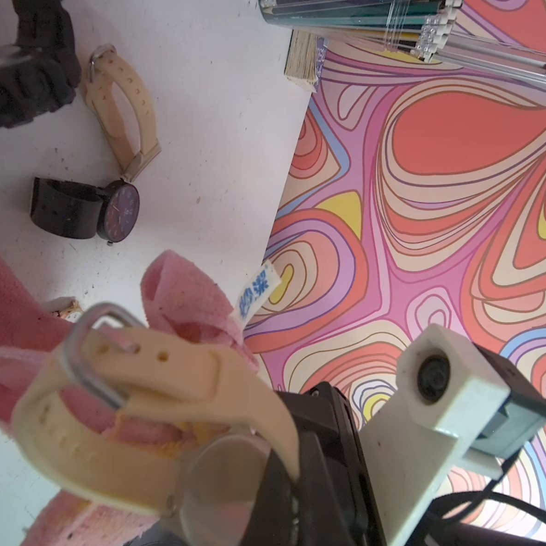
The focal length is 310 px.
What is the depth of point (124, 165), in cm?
21.8
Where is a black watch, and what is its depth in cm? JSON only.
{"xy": [76, 211], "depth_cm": 17.0}
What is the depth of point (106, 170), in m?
0.209
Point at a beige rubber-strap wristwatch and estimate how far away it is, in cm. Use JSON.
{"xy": [110, 72], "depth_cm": 16.9}
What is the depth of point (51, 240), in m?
0.186
